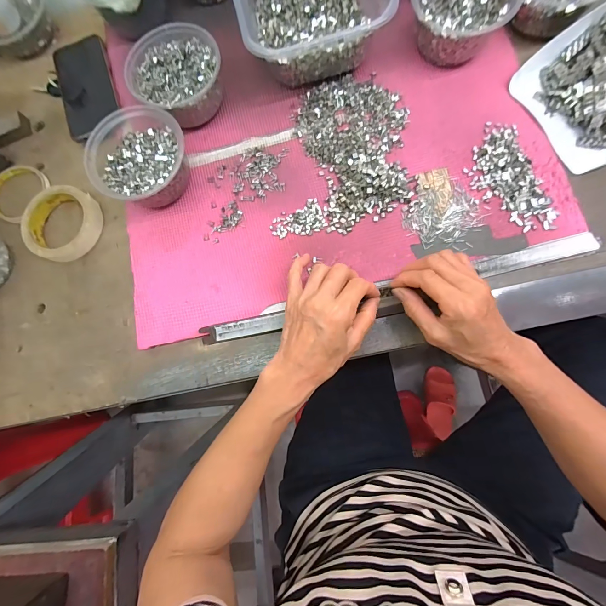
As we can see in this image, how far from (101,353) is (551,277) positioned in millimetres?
531

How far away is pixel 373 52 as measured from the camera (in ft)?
1.344

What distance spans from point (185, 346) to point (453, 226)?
34.7cm

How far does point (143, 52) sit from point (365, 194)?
32.9 centimetres

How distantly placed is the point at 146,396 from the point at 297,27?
51.0cm

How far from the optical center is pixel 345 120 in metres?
0.399

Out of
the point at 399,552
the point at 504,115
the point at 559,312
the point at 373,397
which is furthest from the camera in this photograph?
the point at 373,397

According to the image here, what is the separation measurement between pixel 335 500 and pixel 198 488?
19.4 cm

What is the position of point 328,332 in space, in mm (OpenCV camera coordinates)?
(23, 27, 286)

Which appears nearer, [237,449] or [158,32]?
[237,449]

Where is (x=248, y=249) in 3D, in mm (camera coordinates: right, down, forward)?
(-66, -65, 387)

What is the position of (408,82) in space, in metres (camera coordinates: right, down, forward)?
(0.134, -0.279, 0.402)

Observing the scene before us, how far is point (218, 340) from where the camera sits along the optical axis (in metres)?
0.370

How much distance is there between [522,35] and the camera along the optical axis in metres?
0.406

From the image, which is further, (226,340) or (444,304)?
(226,340)

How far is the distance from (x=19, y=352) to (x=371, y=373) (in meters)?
0.539

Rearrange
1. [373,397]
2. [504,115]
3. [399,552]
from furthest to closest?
[373,397] > [504,115] > [399,552]

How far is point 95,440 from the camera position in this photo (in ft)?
2.381

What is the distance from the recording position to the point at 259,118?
42.0cm

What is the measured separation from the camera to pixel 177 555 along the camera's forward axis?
27.8 cm

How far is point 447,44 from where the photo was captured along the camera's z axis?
1.202 feet

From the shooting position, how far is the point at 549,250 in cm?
35.0

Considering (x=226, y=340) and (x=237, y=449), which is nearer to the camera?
(x=237, y=449)
